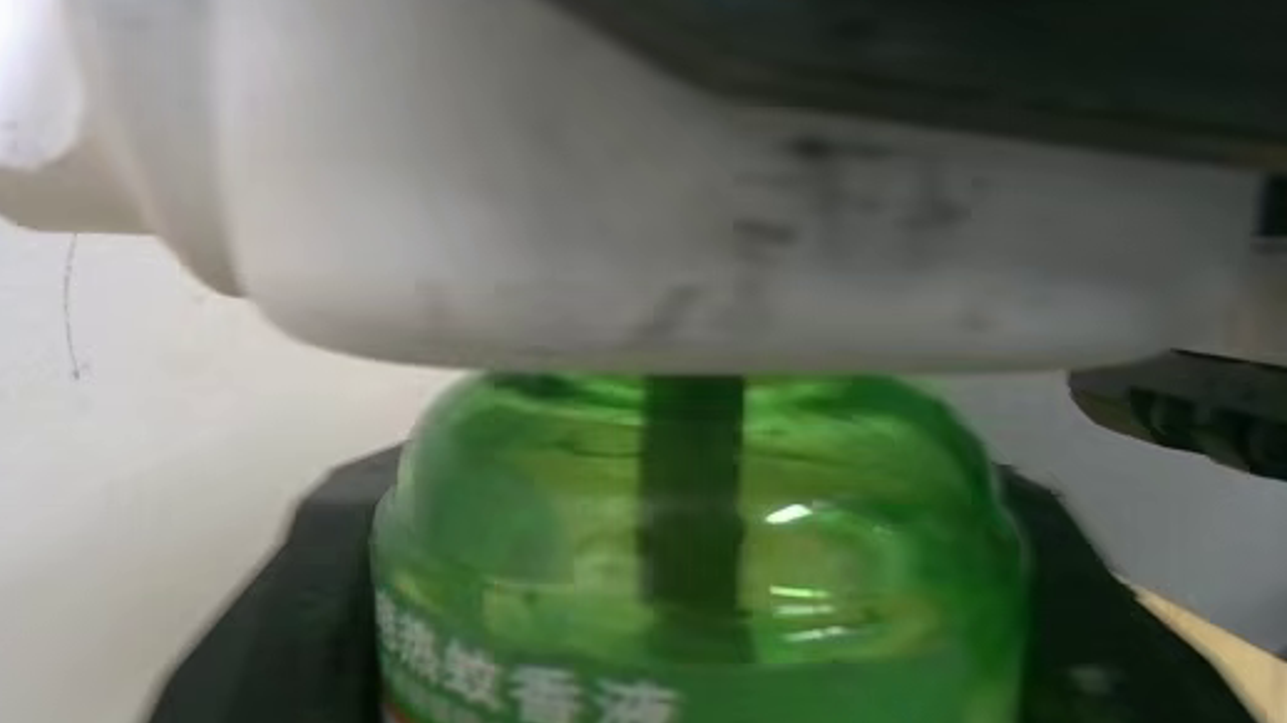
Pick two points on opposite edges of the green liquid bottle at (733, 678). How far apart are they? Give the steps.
True size ~ 4.0 cm
Opposite edges: (386, 678), (1017, 678)
Size in the image = 1017 - 386 = 631 px
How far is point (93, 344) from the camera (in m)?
0.259
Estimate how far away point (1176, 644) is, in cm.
6.7
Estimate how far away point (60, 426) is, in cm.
26.2
